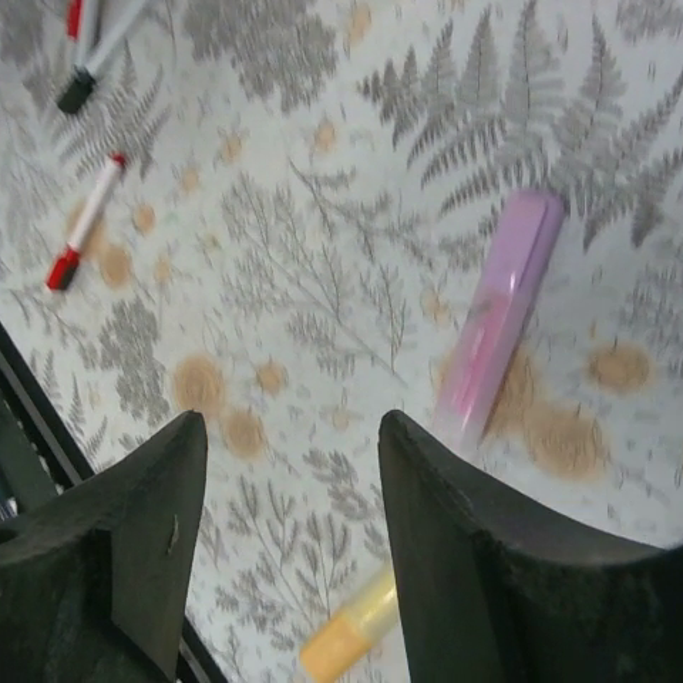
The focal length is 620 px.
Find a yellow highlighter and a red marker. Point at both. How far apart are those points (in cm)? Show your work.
Yellow highlighter: at (362, 622), depth ≈ 29.8 cm
Red marker: at (64, 269), depth ≈ 42.1 cm
Difference across the image ≈ 26.7 cm
Depth difference = 42.1 - 29.8 = 12.3 cm
Distance = sqrt(difference across the image^2 + depth difference^2) = sqrt(26.7^2 + 12.3^2) = 29.4 cm
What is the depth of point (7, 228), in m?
0.473
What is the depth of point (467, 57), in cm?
28.4
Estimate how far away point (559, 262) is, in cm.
26.5
